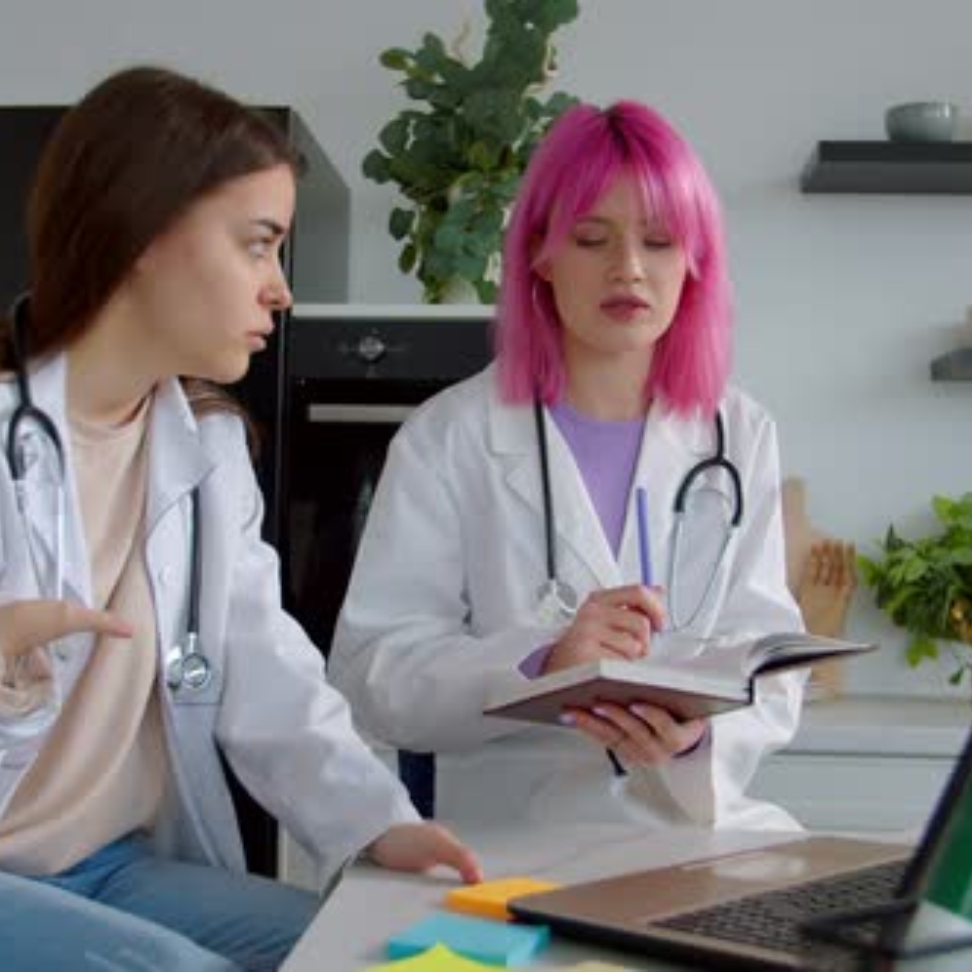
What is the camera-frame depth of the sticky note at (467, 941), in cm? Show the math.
Edge pixels: (391, 935), (546, 945)
True size across the view ≈ 9.2 cm
Size in the image = √((546 - 391)² + (945 - 935)²) = 155 px
Focal length ≈ 1560 px
Distance = focal length · true size / size in the image = 1560 · 9.2 / 155 = 92.6 cm
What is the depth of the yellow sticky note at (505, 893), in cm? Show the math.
Edge pixels: (449, 890), (550, 890)
True size across the view ≈ 6.6 cm
Size in the image = 550 - 449 = 101 px
Distance = focal length · true size / size in the image = 1560 · 6.6 / 101 = 101.9 cm
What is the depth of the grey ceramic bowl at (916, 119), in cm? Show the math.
Edge pixels: (884, 121), (958, 121)
True size across the view ≈ 14.1 cm
Size in the image = 958 - 884 = 74 px
Distance = focal length · true size / size in the image = 1560 · 14.1 / 74 = 297.2 cm
